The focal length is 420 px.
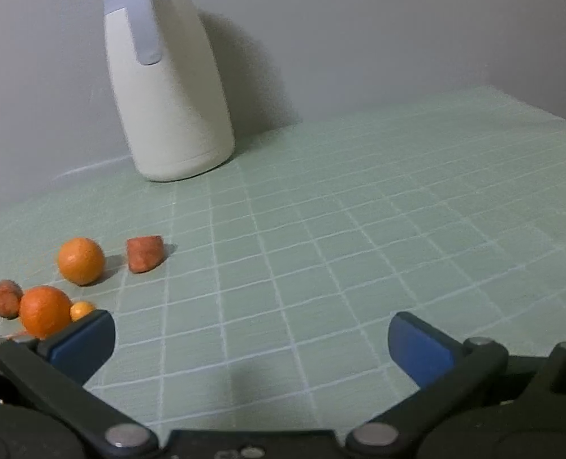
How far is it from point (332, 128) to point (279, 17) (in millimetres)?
174

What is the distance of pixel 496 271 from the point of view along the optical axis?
234 mm

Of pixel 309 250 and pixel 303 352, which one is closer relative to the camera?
pixel 303 352

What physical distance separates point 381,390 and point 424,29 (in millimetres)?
569

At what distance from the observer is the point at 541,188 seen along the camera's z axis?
0.309 meters

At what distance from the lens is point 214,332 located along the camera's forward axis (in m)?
0.241

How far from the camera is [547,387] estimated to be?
0.065m

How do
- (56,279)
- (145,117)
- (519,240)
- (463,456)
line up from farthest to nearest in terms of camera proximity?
(145,117), (56,279), (519,240), (463,456)

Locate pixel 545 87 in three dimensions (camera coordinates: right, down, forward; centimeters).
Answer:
(49.4, -25.7, 63.9)

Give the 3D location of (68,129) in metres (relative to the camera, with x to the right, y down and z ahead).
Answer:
(-0.313, -0.146, 0.548)

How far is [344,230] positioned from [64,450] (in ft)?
0.914

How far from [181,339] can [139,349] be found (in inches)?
1.06

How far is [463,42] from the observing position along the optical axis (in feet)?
1.917

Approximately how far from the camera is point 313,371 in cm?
20.0

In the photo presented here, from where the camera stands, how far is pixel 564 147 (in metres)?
0.372

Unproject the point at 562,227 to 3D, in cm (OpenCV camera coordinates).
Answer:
(20.3, 0.0, 25.6)

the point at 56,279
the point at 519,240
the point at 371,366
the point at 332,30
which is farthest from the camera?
the point at 332,30

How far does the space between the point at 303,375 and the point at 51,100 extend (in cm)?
54.1

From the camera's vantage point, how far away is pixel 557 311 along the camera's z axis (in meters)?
0.191

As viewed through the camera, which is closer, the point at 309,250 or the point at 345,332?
the point at 345,332

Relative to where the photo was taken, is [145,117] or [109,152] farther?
[109,152]

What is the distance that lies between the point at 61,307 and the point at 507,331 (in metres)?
0.268

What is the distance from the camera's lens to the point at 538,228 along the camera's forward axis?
0.857 ft
